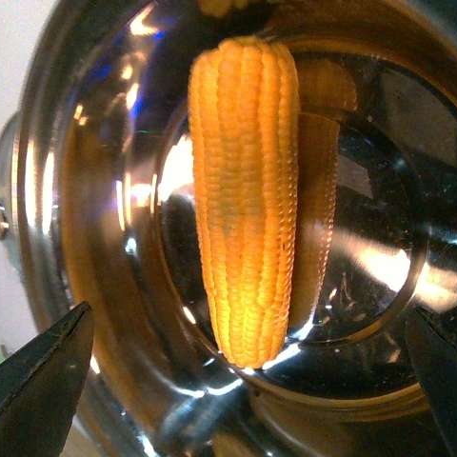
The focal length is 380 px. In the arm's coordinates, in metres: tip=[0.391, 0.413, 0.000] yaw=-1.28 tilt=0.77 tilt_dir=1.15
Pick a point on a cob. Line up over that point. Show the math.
Cob: pixel (244, 83)
Going straight down, the gripper lands at: (359, 271)
Gap right in the image ≈ -0.024 m
Gap up in the image ≈ 0.075 m
Image right, in the arm's axes = (cos(yaw), sin(yaw)) = (cos(-1.28), sin(-1.28)) = (0.287, -0.958)
Image up, in the arm's axes = (-sin(yaw), cos(yaw)) = (0.958, 0.287)
Move = gap right * image right + gap up * image up = -0.024 * (0.287, -0.958) + 0.075 * (0.958, 0.287) = (0.065, 0.045) m
Target = tip + move = (0.391, 0.413) + (0.065, 0.045) = (0.456, 0.458) m
Distance to move = sqrt(0.065^2 + 0.045^2) = 0.079 m
Lined up already (within 0.02 m)? 0.079 >= 0.02, so no
